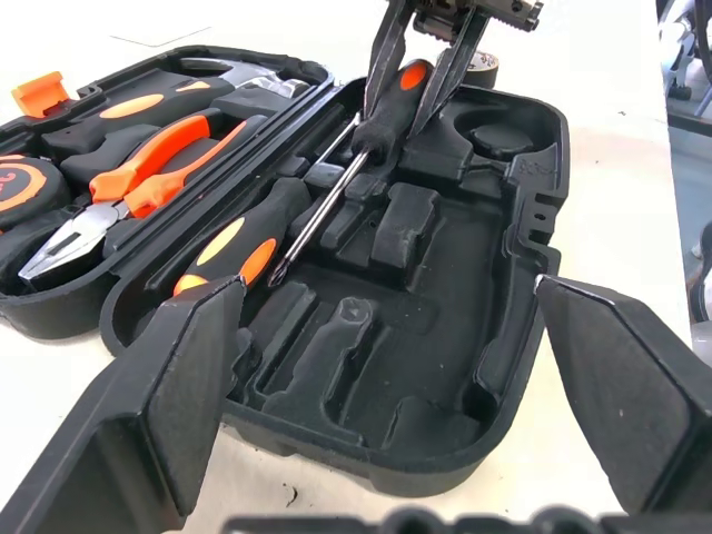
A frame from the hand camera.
> From this vantage point, how far off is the surface at column 112, row 86? Answer in a sentence.
I'd say 296 millimeters.
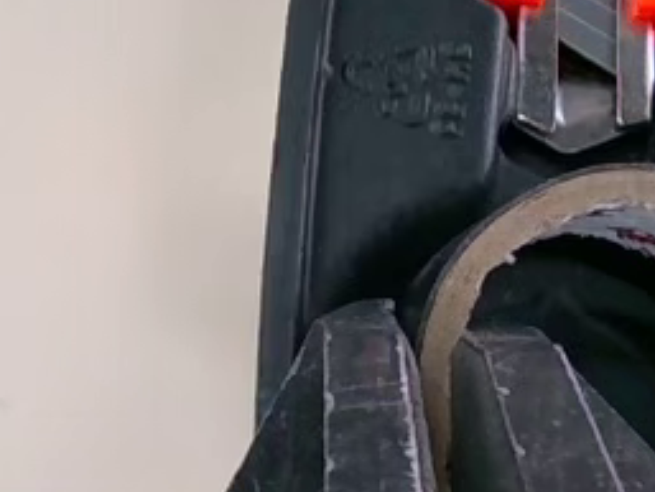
> From this vantage point, how far off is the surface at column 52, row 179? Answer in a sentence.
I'd say 179 millimeters.
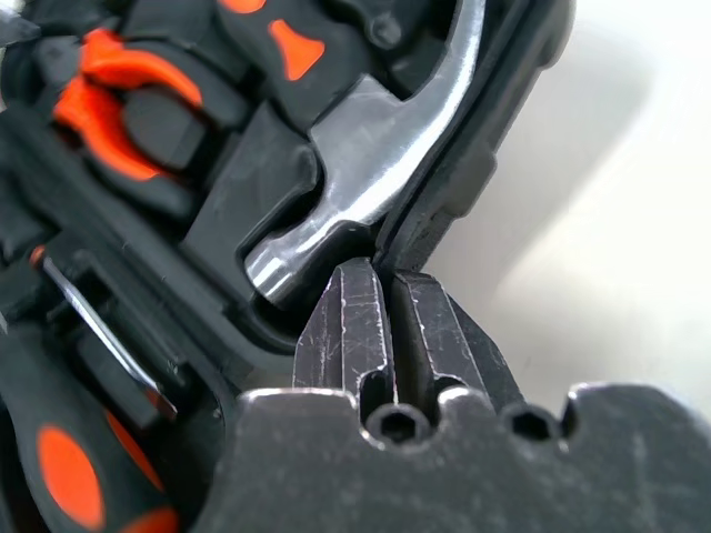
> From this vantage point, how far off is the surface at column 299, row 350? Answer in a sentence.
I'd say 67 millimeters.
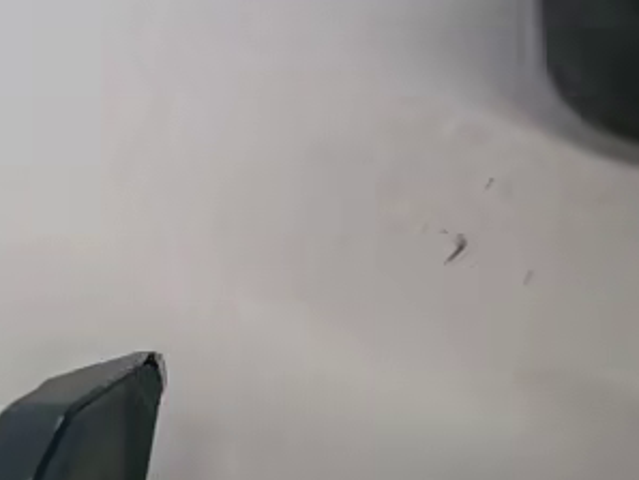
> From this vantage point, how far off is the surface at column 502, row 247? Answer in a sentence.
I'd say 143 millimeters.
